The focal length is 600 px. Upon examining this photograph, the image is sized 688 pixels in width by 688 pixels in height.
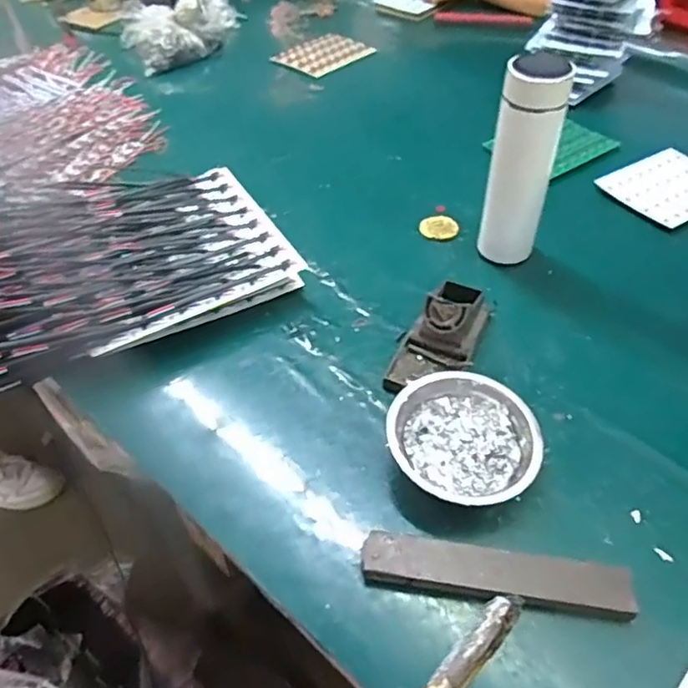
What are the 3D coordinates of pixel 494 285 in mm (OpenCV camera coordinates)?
(177, -68, 710)

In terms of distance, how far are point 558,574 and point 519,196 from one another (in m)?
0.400

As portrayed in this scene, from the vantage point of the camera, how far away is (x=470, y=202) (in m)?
0.805

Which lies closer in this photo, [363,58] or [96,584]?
[96,584]

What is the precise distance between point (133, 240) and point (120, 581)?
0.640m

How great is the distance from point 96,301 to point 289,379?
0.666 ft

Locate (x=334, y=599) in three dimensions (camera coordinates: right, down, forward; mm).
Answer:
(-7, 192, 453)

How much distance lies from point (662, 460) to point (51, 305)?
0.587 meters

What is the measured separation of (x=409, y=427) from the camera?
0.544m

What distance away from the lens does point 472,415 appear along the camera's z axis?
559 millimetres

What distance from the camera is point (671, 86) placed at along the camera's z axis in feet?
3.559

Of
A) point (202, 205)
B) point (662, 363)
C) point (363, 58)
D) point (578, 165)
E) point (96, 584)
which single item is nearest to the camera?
point (662, 363)

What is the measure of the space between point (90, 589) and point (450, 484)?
0.771 m

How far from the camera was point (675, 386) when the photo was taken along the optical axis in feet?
2.000

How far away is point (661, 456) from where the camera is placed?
1.816ft

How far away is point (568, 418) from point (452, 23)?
40.63 inches

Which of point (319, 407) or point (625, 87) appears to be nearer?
point (319, 407)

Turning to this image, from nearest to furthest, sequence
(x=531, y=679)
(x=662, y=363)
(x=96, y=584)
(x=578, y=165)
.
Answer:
(x=531, y=679) → (x=662, y=363) → (x=578, y=165) → (x=96, y=584)

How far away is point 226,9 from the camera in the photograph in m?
1.253

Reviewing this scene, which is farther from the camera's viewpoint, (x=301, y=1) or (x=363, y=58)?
(x=301, y=1)

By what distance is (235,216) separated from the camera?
70.5cm

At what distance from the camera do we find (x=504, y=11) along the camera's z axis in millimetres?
1261

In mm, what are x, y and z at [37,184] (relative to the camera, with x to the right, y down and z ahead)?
(-414, -216, 817)
